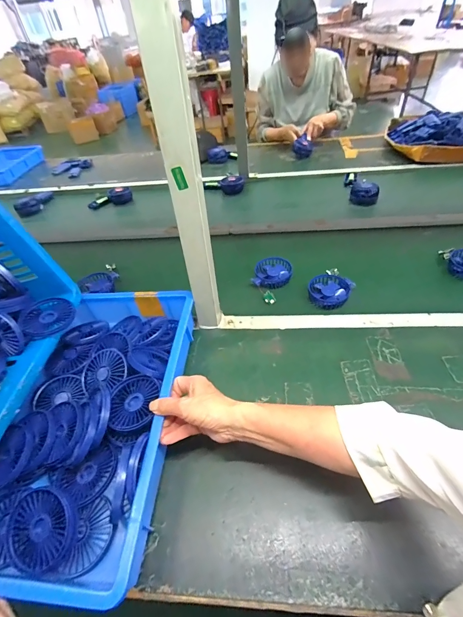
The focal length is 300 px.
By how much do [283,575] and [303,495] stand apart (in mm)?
88

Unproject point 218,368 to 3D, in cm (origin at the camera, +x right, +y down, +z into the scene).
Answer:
(-2.4, 11.0, 54.4)

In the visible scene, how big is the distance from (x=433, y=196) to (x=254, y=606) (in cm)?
133.6

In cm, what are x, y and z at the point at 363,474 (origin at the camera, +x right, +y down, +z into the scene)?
(14.0, 17.8, 31.6)

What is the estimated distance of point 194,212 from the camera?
43.6cm

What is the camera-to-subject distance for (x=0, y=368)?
469 millimetres

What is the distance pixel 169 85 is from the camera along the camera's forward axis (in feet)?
1.098

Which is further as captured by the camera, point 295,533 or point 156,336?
point 156,336

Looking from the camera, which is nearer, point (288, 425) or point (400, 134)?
point (288, 425)

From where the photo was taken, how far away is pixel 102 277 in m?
0.753

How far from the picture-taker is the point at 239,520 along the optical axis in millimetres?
388

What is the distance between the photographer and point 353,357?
53.0 cm

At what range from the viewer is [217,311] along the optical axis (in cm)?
58.4

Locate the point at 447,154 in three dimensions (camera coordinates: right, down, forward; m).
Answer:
(0.743, -0.527, 1.025)

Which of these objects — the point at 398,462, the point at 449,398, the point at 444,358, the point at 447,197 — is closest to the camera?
the point at 398,462

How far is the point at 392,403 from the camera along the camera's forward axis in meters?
0.475

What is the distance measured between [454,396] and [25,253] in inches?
29.16

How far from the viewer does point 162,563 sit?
368 mm

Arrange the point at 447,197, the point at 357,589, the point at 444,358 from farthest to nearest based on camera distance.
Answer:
the point at 447,197
the point at 444,358
the point at 357,589

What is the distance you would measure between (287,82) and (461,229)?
0.999m

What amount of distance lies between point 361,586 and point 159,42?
0.630 metres

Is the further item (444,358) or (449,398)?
(444,358)

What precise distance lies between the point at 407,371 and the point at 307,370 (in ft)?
0.544
